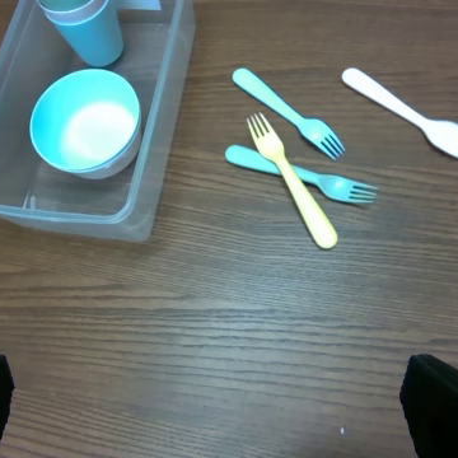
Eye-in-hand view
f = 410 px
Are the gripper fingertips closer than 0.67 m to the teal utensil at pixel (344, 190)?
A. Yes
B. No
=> A
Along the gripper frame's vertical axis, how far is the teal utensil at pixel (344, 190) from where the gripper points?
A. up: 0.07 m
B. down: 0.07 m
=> B
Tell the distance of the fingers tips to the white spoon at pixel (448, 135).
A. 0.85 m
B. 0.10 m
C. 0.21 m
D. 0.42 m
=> D
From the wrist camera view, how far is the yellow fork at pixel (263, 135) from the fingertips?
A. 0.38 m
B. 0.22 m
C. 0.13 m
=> A
